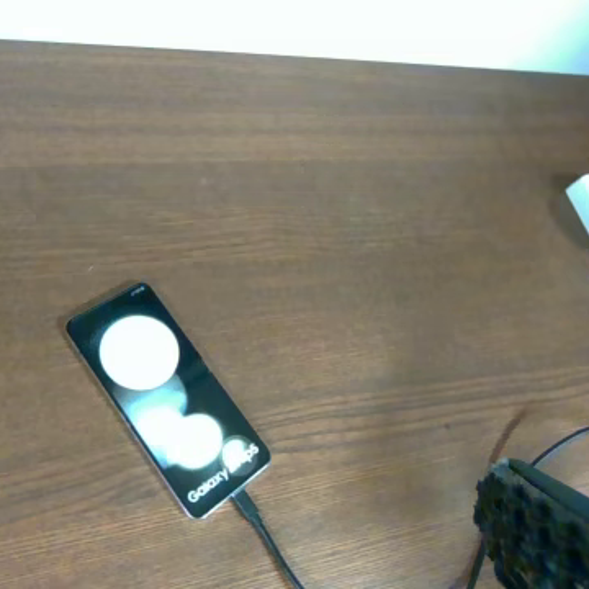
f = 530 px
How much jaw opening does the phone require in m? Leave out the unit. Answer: 0.068
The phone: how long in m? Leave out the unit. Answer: 0.165
